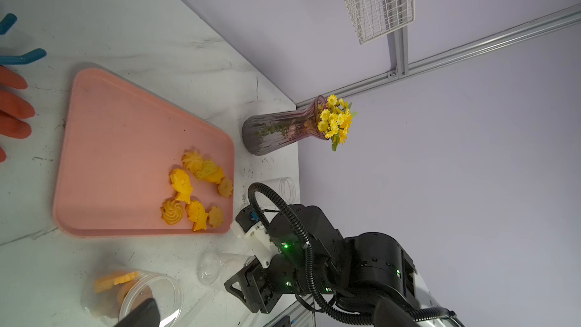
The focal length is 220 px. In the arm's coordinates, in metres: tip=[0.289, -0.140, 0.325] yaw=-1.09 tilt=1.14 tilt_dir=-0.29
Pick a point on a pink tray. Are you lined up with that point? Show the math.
Pink tray: at (108, 149)
Where the gripper would land if lowered vertically: (57, 270)
Gap right in the image ≈ 0.027 m
Gap up in the image ≈ 0.154 m
Image right, in the arm's axes = (cos(yaw), sin(yaw)) = (cos(-1.09), sin(-1.09)) = (0.462, -0.887)
Image up, in the arm's axes = (-sin(yaw), cos(yaw)) = (0.887, 0.462)
Move = gap right × image right + gap up × image up = 0.027 × (0.462, -0.887) + 0.154 × (0.887, 0.462) = (0.149, 0.047) m
Target = tip + move = (0.289, -0.140) + (0.149, 0.047) = (0.438, -0.093) m
Distance to move = √(0.149² + 0.047²) = 0.156 m
Lined up (within 0.02 m)? 0.156 ≥ 0.02, so no
